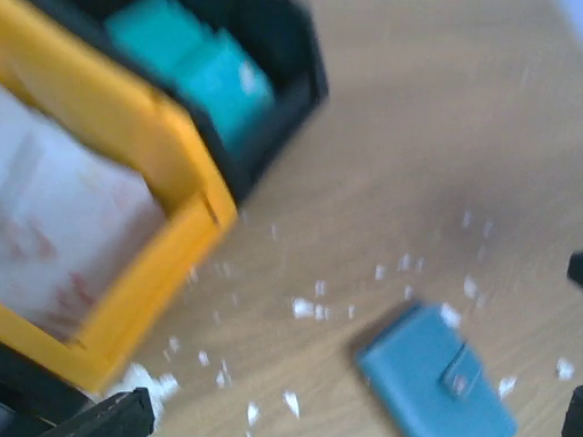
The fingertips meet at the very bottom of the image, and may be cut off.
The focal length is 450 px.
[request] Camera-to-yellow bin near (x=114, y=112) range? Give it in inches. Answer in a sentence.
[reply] The camera is separated from the yellow bin by 8.6 inches.
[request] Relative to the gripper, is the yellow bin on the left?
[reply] yes
